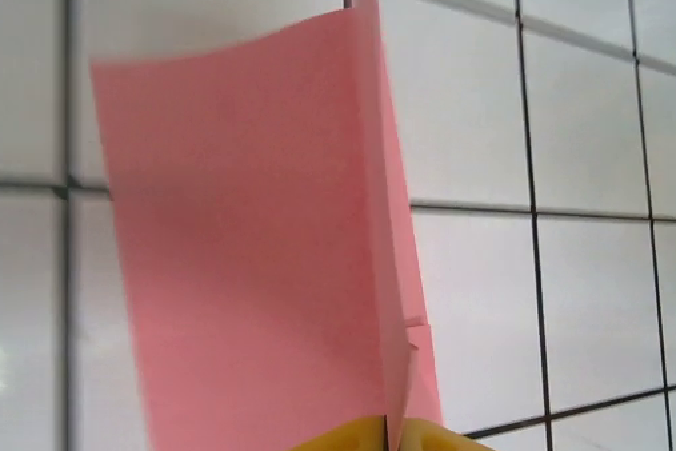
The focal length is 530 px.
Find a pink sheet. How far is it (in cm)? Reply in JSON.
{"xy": [263, 223], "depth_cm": 18.4}
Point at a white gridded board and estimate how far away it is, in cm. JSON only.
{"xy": [607, 143], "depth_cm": 29.8}
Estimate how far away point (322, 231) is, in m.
0.20
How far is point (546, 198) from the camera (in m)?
0.27
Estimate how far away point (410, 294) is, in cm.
21.8
